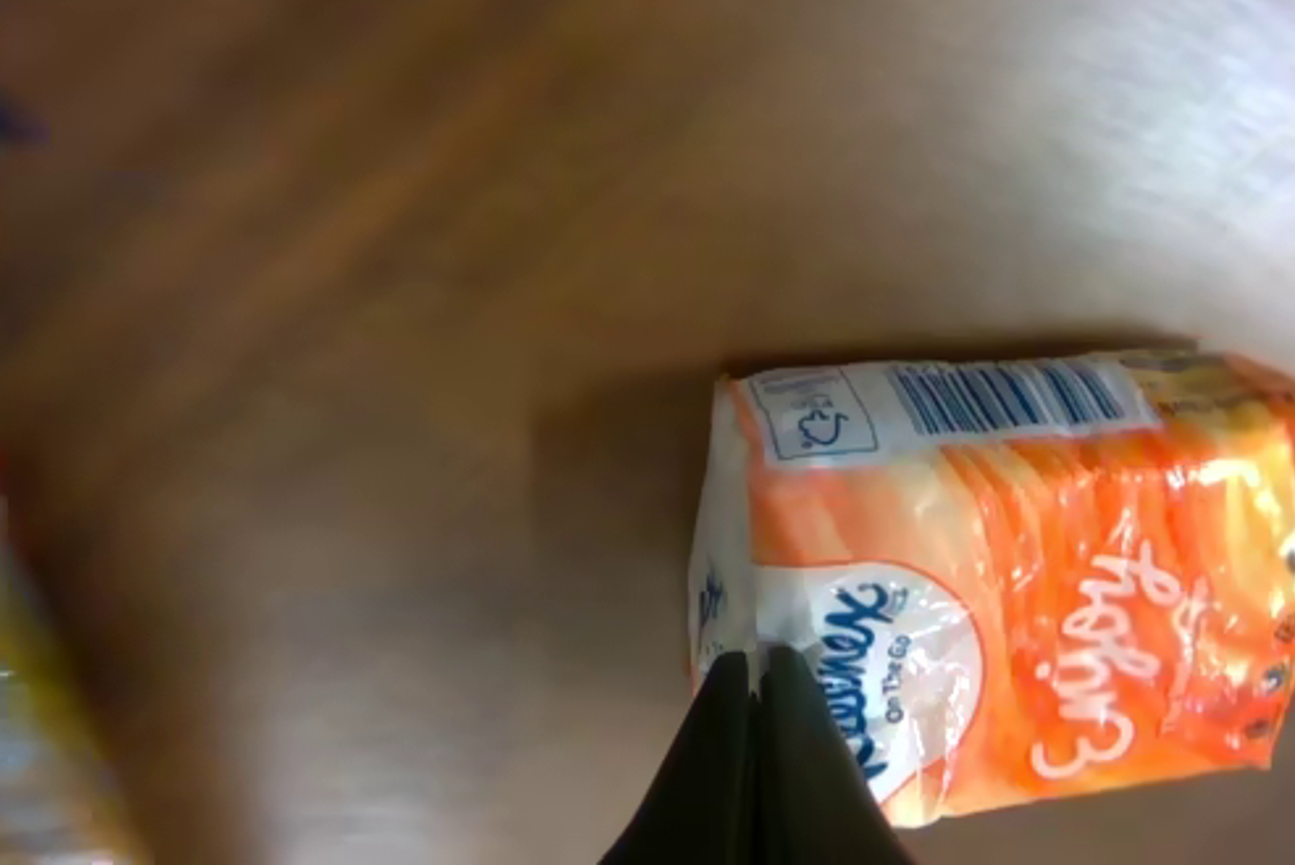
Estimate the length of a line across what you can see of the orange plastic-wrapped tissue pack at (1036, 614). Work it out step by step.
Actual span: about 5.3 cm
Edges: (1025, 359), (1044, 798)
Apparent span = sqrt((1044 - 1025)^2 + (798 - 359)^2) = 439 px
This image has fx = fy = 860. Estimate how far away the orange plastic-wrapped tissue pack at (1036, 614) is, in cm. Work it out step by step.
Depth = focal length * actual span / apparent span = 860 * 5.3 / 439 = 10.4 cm
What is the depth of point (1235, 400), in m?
0.102
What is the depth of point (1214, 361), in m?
0.112
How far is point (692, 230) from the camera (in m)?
0.096
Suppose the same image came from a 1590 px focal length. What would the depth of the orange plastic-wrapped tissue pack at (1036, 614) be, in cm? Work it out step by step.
Depth = focal length * actual span / apparent span = 1590 * 5.3 / 439 = 19.2 cm
